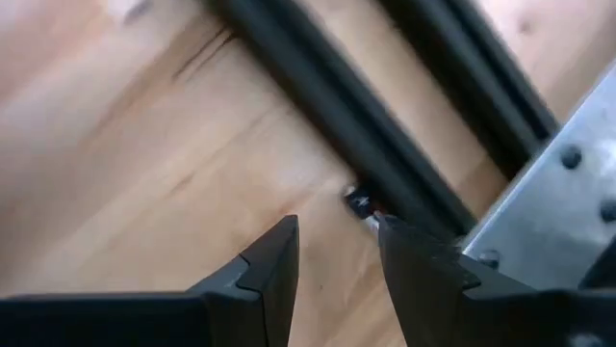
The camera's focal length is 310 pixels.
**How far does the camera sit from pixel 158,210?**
4.3 inches from the camera.

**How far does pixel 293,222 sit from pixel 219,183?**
I'd say 1.3 inches.

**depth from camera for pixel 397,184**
It's roughly 4.5 inches from the lens.

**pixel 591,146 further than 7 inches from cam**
No

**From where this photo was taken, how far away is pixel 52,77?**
Close to 4.0 inches.

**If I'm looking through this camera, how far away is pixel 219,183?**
Somewhere near 4.5 inches.

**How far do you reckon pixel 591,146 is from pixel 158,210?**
Somewhere around 6.5 inches.

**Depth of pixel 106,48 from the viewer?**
I'd estimate 4.1 inches.

